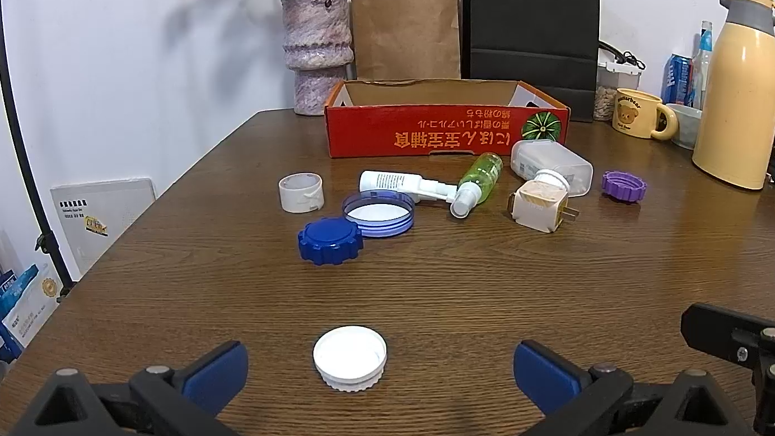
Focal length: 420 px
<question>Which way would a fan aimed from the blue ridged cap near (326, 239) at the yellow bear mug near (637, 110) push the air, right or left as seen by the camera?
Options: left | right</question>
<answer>right</answer>
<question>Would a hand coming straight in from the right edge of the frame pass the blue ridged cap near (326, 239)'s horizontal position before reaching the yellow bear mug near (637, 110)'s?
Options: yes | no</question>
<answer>no</answer>
